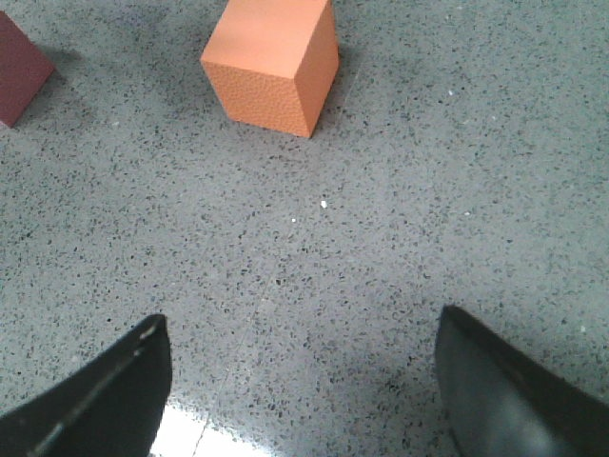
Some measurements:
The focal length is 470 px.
Query: How far must you still advance to be level with the orange cube at (274, 61)? Round it.
Result: 18 cm
Query: Aligning with the pink cube at (19, 68). Lateral correction? Vertical correction? Round it.
Result: 21 cm to the left, then 5 cm up
Query: Seen from my wrist camera, is the orange cube at (274, 61) above or below my line, and how far? Round it.
Result: 6 cm up
Query: Which way is the orange cube at (274, 61) from the fingertips, left or right, and how far? Round it.
Result: 2 cm to the left
Query: Advance the TCP 20 cm along its approach direction: would it remain short of the pink cube at (19, 68)? (yes/no)
Result: yes
